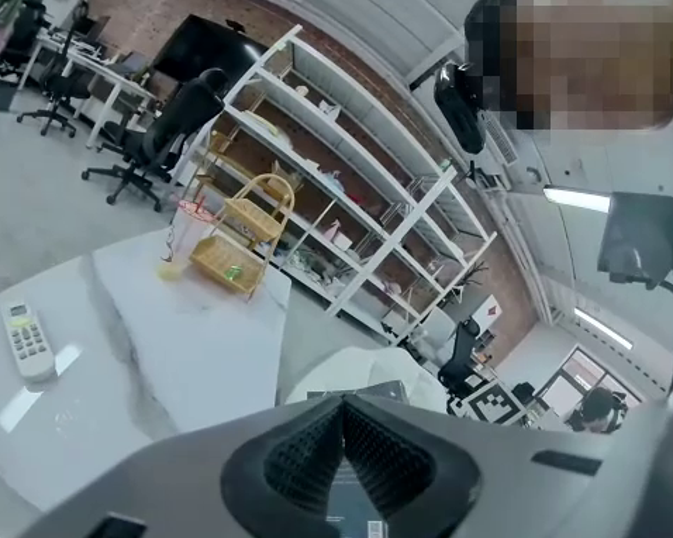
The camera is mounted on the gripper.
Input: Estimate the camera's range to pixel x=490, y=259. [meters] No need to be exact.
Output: 3.0 m
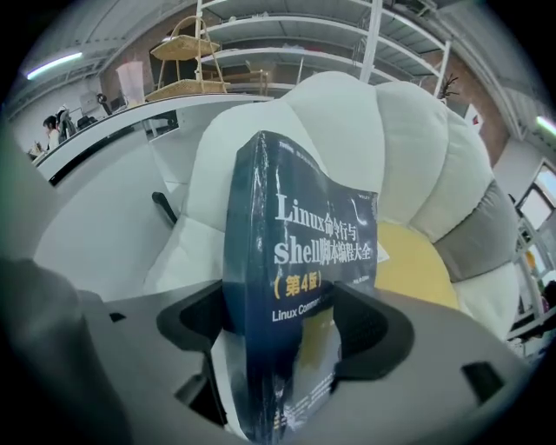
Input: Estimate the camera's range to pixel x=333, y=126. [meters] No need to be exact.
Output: 0.2 m
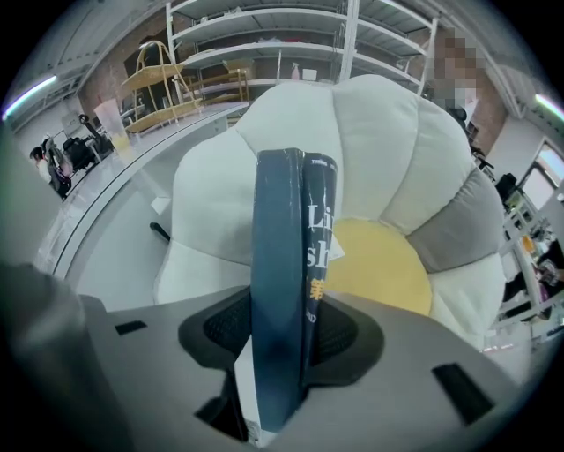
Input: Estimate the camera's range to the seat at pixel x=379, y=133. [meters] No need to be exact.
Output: 0.2 m
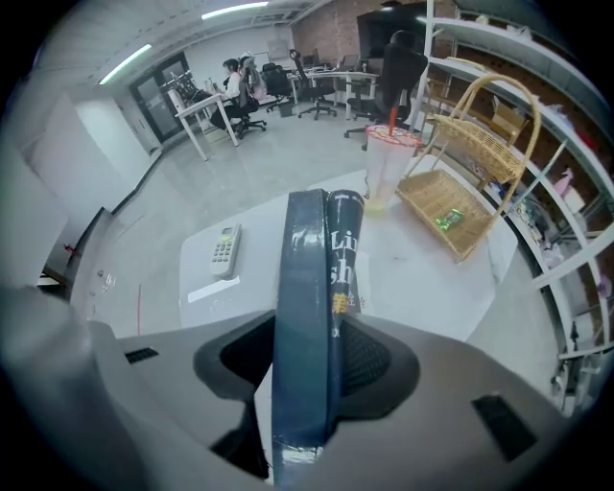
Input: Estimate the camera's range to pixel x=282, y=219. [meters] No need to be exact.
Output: 0.3 m
